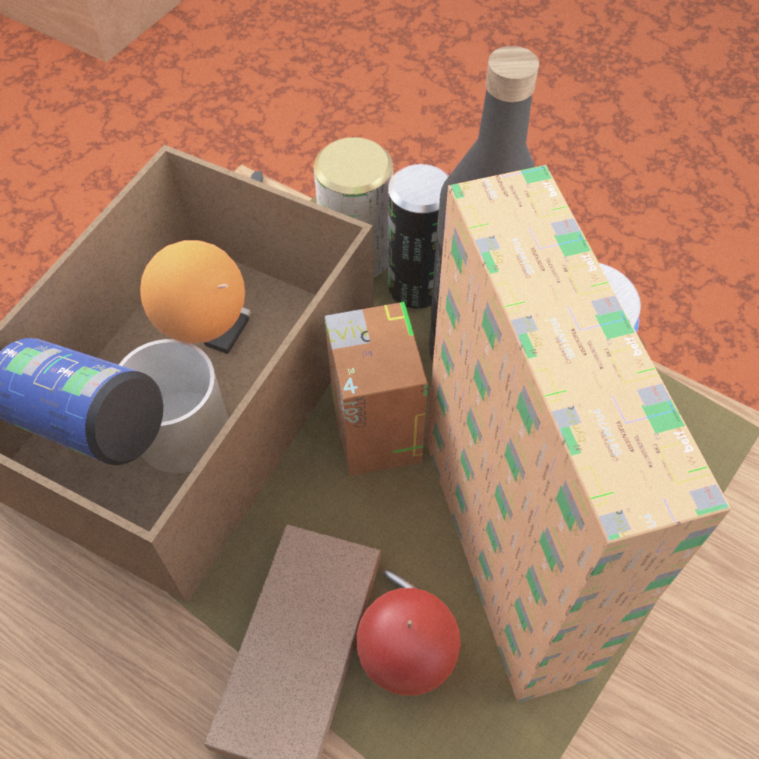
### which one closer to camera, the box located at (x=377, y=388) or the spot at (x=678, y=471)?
the spot at (x=678, y=471)

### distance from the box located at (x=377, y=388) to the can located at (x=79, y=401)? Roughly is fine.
about 199 millimetres

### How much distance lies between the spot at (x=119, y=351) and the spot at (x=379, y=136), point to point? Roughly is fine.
about 1614 millimetres

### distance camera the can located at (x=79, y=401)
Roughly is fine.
about 577 millimetres

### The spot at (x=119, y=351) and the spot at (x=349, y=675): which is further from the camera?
the spot at (x=119, y=351)

